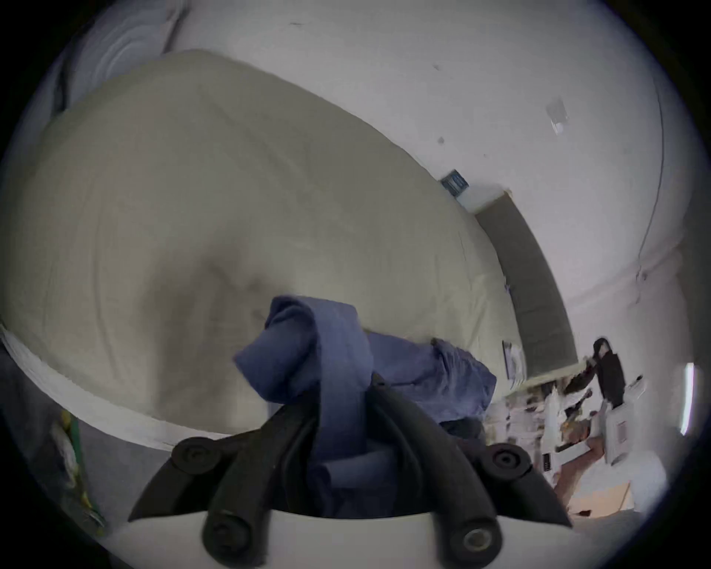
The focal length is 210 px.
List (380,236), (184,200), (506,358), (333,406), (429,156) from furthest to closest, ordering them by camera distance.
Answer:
(429,156)
(506,358)
(380,236)
(184,200)
(333,406)

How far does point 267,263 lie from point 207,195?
0.15 m

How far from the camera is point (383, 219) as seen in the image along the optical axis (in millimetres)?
482

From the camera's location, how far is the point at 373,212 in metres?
0.47

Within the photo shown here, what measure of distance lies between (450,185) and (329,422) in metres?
1.45

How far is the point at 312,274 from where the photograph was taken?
30.6 centimetres

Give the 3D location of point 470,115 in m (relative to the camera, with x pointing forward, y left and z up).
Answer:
(0.752, -0.602, 0.890)

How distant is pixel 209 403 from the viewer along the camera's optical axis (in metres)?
0.16

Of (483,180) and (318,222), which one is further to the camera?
(483,180)

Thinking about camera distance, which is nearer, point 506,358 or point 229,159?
point 229,159

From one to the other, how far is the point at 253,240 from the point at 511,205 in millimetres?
1444

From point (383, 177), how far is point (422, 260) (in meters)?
0.29

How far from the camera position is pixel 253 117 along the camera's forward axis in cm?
35.6

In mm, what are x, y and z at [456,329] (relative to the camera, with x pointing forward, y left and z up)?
(509, -267, -117)

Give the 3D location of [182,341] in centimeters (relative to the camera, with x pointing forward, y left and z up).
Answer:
(17.1, 18.7, -6.0)

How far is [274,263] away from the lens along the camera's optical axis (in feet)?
0.90

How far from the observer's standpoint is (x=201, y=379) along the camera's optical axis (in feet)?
0.55

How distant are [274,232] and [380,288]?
0.680ft

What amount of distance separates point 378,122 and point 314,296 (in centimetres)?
102.4

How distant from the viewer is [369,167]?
22.27 inches

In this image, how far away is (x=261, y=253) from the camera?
0.27m

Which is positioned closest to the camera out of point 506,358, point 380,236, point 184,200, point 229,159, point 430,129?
point 184,200
